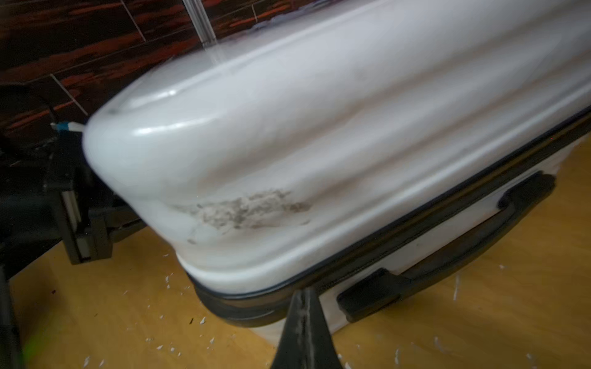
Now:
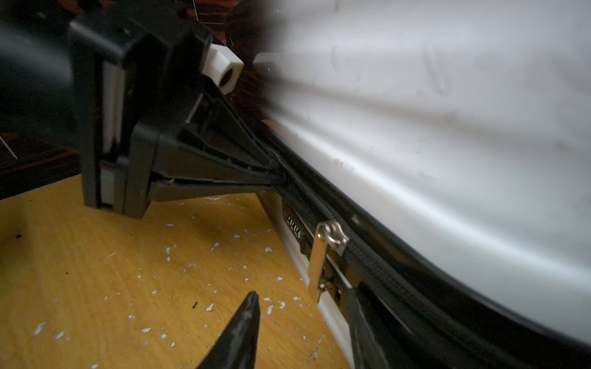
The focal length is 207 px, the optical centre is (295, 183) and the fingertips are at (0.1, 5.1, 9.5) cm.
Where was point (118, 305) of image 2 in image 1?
[137, 332]
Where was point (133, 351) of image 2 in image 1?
[153, 364]
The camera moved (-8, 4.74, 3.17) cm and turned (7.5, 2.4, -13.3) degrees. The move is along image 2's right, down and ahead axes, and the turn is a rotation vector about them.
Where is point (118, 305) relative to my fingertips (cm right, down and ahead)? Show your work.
Match in image 1: (137, 332)
Lens distortion: small, but non-square pixels can throw off triangulation
Depth ≈ 20.4 cm
Right of the camera ≈ -17.5 cm
Down from the camera ≈ 11.2 cm
From the fingertips = (right, down, depth) - fingertips = (-17.5, 11.2, 20.4) - (0.1, 5.1, 9.5) = (-17.6, 6.1, 10.9) cm
Between the fingers? no
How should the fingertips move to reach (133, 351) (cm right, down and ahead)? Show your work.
Match in image 1: (153, 364)
Lens distortion: small, but non-square pixels can throw off triangulation
Depth ≈ 17.2 cm
Right of the camera ≈ -13.5 cm
Down from the camera ≈ 13.1 cm
From the fingertips = (right, down, depth) - fingertips = (-13.5, 13.1, 17.2) - (0.1, 5.1, 9.5) = (-13.6, 8.0, 7.7) cm
Between the fingers? no
